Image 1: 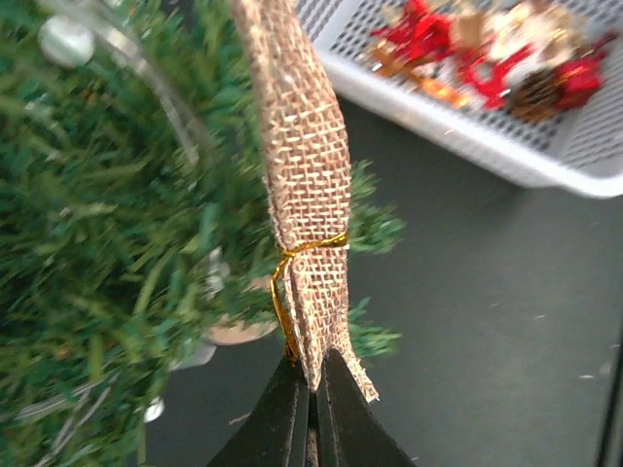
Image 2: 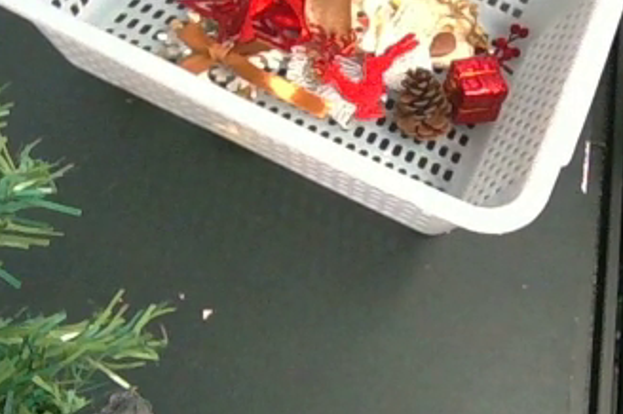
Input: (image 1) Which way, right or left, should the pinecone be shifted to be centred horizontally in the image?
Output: left
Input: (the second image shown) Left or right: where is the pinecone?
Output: right
